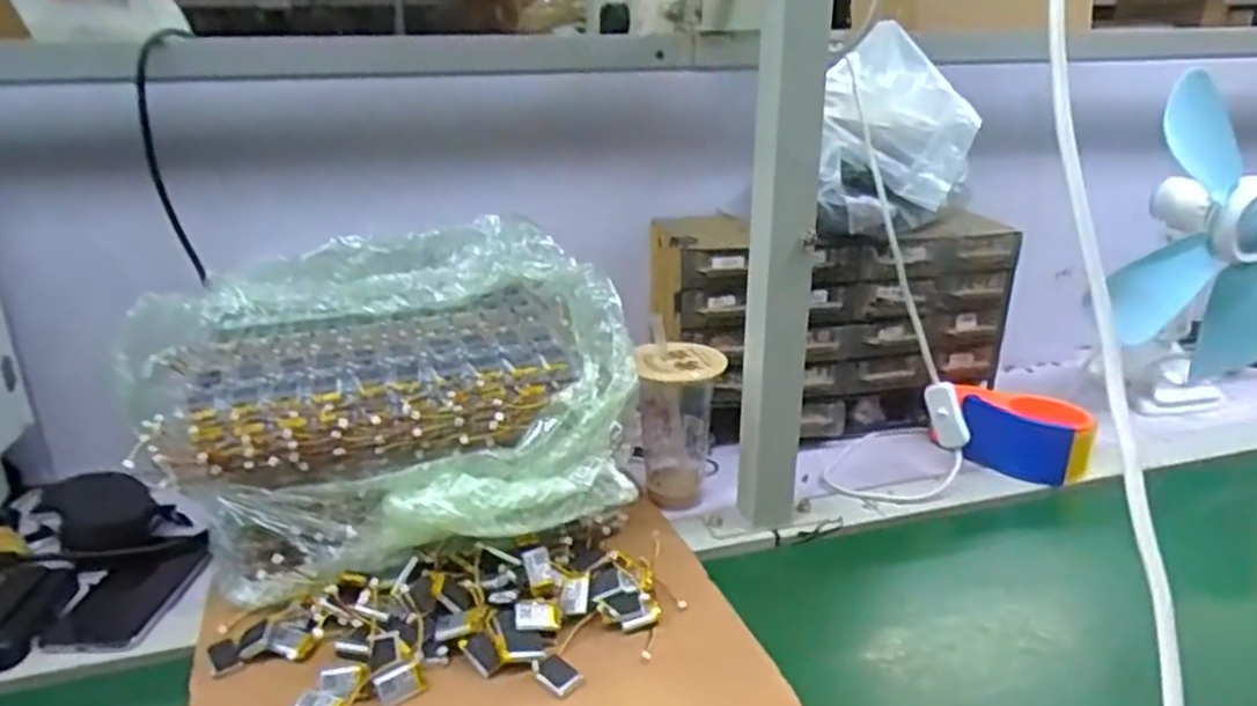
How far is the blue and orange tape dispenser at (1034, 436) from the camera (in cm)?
79.3
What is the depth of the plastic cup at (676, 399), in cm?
74.0
